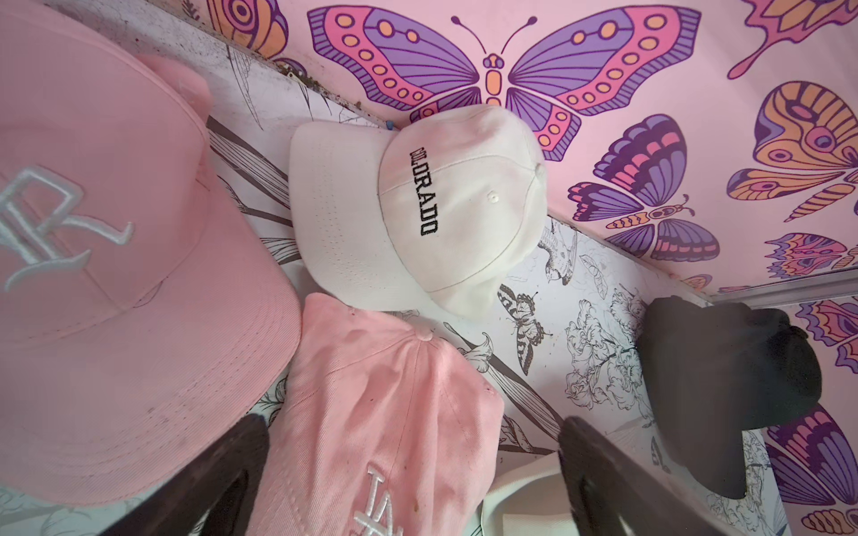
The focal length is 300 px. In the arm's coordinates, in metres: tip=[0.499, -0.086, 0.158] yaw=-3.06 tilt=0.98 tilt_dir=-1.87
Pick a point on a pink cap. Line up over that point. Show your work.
Pink cap: pixel (385, 430)
Where the gripper would land: (331, 418)
Gap right in the image ≈ 0.038 m
Gap up in the image ≈ -0.008 m
Image right, in the arm's axes = (cos(yaw), sin(yaw)) = (cos(-3.06), sin(-3.06)) = (-0.997, -0.082)
Image up, in the arm's axes = (-sin(yaw), cos(yaw)) = (0.082, -0.997)
Move = gap right · image right + gap up · image up = 0.038 · (-0.997, -0.082) + (-0.008) · (0.082, -0.997) = (-0.039, 0.005) m
Goal = tip + move = (0.499, -0.086) + (-0.039, 0.005) = (0.460, -0.081) m
Length of the move = √((-0.039)² + 0.005²) = 0.039 m
Lined up before moving (within 0.02 m)? 0.039 ≥ 0.02, so no
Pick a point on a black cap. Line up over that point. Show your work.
Black cap: pixel (728, 363)
Where the gripper would land: (331, 418)
Gap right in the image ≈ 0.441 m
Gap up in the image ≈ 0.044 m
Image right, in the arm's axes = (cos(yaw), sin(yaw)) = (cos(-3.06), sin(-3.06)) = (-0.997, -0.082)
Image up, in the arm's axes = (-sin(yaw), cos(yaw)) = (0.082, -0.997)
Move = gap right · image right + gap up · image up = 0.441 · (-0.997, -0.082) + 0.044 · (0.082, -0.997) = (-0.436, -0.080) m
Goal = tip + move = (0.499, -0.086) + (-0.436, -0.080) = (0.063, -0.166) m
Length of the move = √((-0.436)² + (-0.080)²) = 0.443 m
Lined up before moving (within 0.02 m)? 0.443 ≥ 0.02, so no
